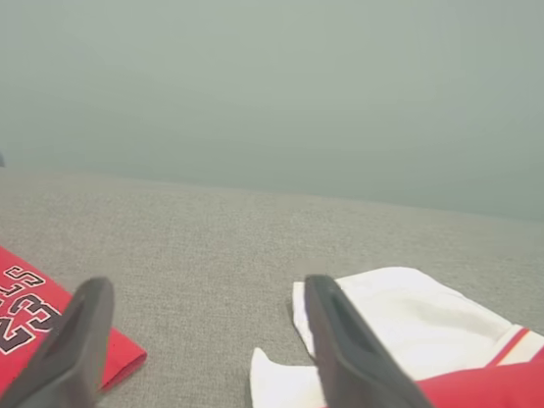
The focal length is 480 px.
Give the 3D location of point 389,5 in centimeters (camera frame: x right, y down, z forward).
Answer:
(15.2, -25.9, 68.4)

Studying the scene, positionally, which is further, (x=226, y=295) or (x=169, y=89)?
(x=169, y=89)

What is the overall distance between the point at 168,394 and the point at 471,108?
0.67 meters

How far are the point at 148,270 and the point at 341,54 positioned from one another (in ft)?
1.65

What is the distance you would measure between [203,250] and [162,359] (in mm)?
112

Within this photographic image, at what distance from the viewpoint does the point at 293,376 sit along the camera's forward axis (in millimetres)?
241

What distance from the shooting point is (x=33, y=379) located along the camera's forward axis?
68 mm

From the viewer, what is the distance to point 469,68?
72.8 cm

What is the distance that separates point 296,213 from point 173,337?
7.72 inches

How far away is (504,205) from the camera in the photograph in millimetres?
834

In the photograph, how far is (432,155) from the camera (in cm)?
78.8

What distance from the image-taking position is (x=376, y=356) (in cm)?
8.2

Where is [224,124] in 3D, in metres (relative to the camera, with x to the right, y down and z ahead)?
(-0.073, -0.120, 0.748)

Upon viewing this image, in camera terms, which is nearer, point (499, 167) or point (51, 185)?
point (51, 185)

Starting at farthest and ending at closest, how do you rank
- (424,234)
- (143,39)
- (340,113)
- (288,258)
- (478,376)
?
(340,113) → (143,39) → (424,234) → (288,258) → (478,376)

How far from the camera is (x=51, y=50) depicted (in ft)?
2.25

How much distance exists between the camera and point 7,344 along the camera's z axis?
0.21 meters

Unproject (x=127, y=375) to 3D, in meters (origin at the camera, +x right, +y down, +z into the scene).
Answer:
(-0.073, 0.087, 0.232)

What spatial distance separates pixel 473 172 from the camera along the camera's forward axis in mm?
805

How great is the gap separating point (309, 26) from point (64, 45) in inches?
13.57

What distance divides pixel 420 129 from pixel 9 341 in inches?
26.74

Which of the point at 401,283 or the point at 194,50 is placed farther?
the point at 194,50

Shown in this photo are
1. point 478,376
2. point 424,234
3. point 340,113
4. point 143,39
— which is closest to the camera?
point 478,376
